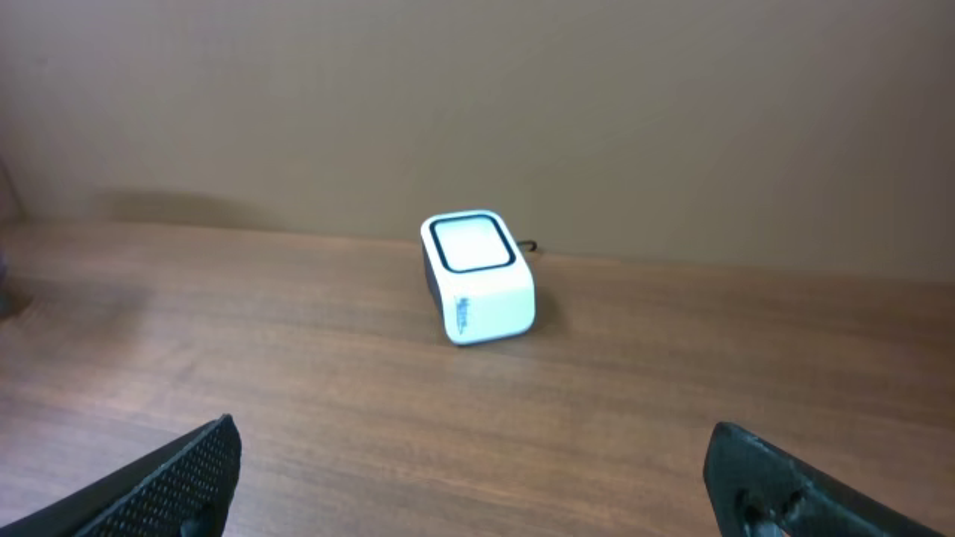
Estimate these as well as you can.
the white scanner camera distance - 44.4 centimeters
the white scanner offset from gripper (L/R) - right: 0.3 centimeters
